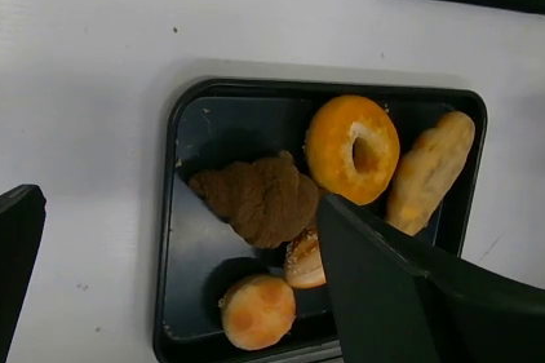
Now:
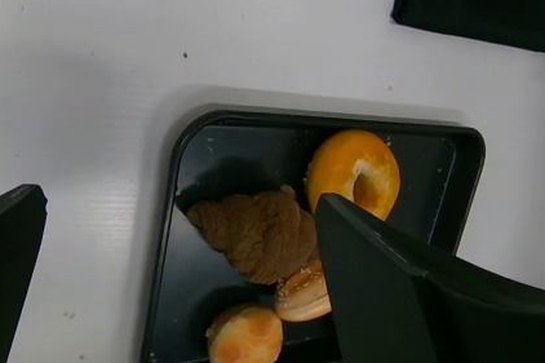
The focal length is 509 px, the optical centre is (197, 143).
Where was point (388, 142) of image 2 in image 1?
[386, 109]
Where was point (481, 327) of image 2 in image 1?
on the gripper
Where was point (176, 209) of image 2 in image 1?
[177, 180]
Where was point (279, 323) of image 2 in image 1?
[290, 291]
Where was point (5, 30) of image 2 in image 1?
[4, 12]
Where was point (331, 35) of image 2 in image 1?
[316, 5]
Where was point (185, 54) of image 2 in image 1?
[175, 29]
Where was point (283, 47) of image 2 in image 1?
[270, 18]
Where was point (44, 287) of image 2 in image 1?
[57, 259]
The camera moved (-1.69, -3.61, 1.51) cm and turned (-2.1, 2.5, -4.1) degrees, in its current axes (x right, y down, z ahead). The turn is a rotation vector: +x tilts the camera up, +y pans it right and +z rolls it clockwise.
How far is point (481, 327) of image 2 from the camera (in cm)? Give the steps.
Same point in image 1: it moves with the camera, so can't triangulate
Estimated depth ~ 6.5 cm
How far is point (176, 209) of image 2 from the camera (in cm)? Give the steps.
Same point in image 1: (177, 180)
Lens distortion: small
Corrected for the turn = (177, 180) rotated by (2.1, -2.5, 4.1) degrees = (153, 159)
Parallax in y = 159 - 209 = -50 px
Pixels from centre = 159 - 143 = 16 px
Depth = (focal length * move down - pixels from centre * move ahead) / parallax = (509 * (-3.61) - 16 * 1.51) / (-50) = (-1837.49 - 24.16) / (-50) = -1861.65 / (-50) = 37.2 cm
